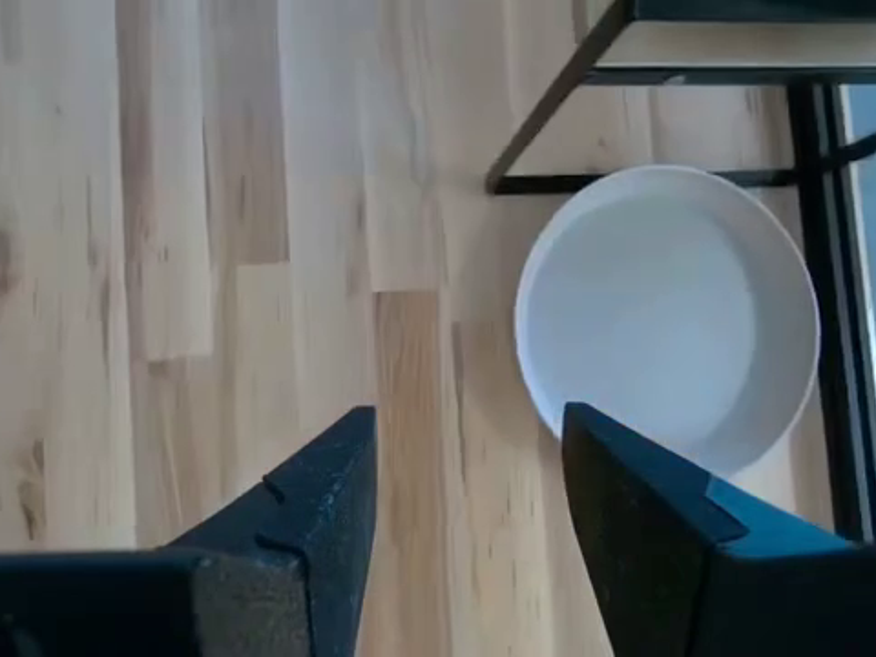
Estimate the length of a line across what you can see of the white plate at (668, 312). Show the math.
Physical size ≈ 18.4 cm
Edges: (520, 276), (818, 349)
Size in the image = √((818 - 520)² + (349 - 276)²) = 307 px
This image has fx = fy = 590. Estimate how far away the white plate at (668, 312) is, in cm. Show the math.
Depth = focal length × physical size / size in the image = 590 × 18.4 / 307 = 35.4 cm
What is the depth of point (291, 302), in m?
0.330
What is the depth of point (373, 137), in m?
0.342
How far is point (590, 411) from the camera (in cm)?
10.2
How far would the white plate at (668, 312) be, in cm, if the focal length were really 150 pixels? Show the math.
Depth = focal length × physical size / size in the image = 150 × 18.4 / 307 = 9.0 cm
